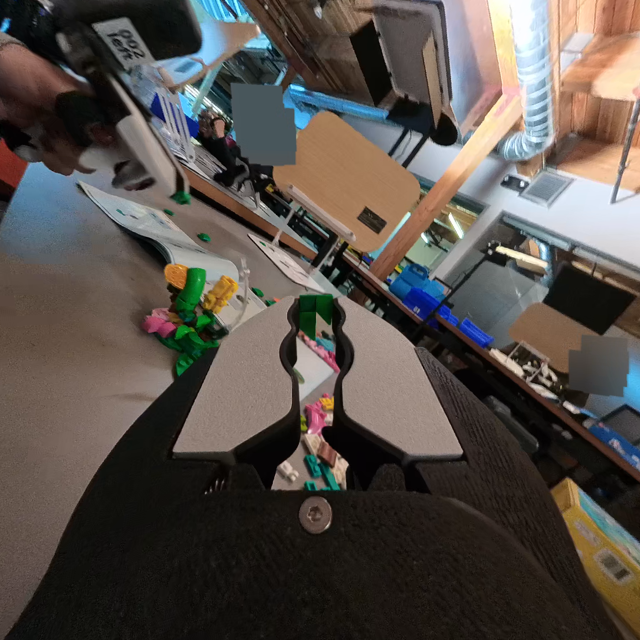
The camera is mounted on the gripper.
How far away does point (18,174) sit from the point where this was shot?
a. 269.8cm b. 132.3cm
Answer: b. 132.3cm
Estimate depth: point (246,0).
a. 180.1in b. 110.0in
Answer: a. 180.1in
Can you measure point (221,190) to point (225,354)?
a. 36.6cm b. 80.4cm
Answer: b. 80.4cm
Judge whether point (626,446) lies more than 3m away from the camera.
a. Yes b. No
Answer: b. No
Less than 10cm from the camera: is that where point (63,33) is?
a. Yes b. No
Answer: b. No
